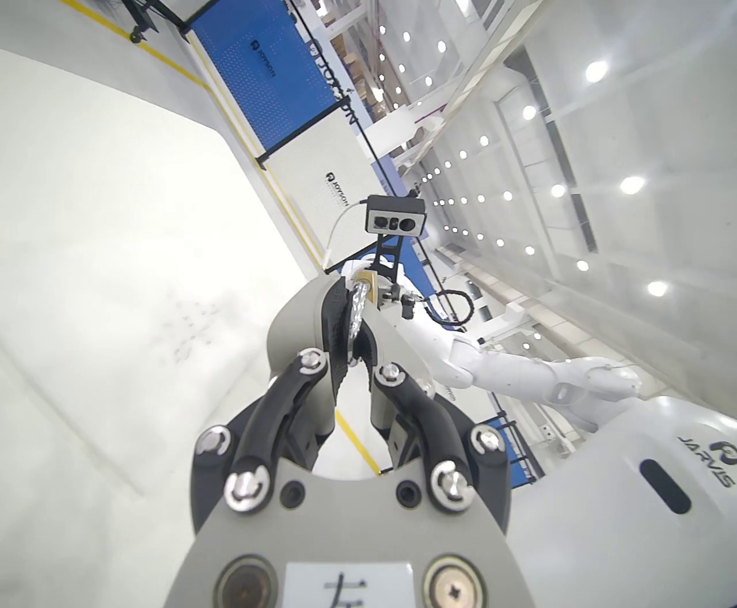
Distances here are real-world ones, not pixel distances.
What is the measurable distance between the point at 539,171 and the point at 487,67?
11.274 ft

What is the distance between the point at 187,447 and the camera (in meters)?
0.260

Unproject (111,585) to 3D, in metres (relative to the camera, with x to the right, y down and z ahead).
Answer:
(-0.167, 0.190, 0.160)

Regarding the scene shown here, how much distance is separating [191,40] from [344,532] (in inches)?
168.87

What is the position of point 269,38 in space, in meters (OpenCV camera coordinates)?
(-0.905, -2.703, 2.622)

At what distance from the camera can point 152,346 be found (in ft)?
0.883

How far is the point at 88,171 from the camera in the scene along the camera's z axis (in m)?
0.278

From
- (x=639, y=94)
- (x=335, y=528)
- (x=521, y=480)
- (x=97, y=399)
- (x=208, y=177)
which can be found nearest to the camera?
(x=335, y=528)

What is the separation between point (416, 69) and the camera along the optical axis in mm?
9070

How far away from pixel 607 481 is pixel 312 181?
11.105 feet

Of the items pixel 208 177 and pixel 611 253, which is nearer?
pixel 208 177

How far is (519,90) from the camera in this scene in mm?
6870

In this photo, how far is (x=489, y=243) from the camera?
9.705 metres

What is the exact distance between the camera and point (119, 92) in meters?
0.371

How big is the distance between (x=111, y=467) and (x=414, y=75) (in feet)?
40.519

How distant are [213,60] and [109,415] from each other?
393.0cm

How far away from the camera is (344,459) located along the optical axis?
6.491ft

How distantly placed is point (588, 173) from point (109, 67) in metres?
9.274

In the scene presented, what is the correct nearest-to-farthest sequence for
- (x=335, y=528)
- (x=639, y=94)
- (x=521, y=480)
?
1. (x=335, y=528)
2. (x=521, y=480)
3. (x=639, y=94)

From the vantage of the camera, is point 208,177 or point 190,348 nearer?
point 190,348

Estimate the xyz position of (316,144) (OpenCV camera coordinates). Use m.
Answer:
(-0.455, -1.773, 2.997)

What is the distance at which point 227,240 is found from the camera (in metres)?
0.485

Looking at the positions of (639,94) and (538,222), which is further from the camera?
(538,222)
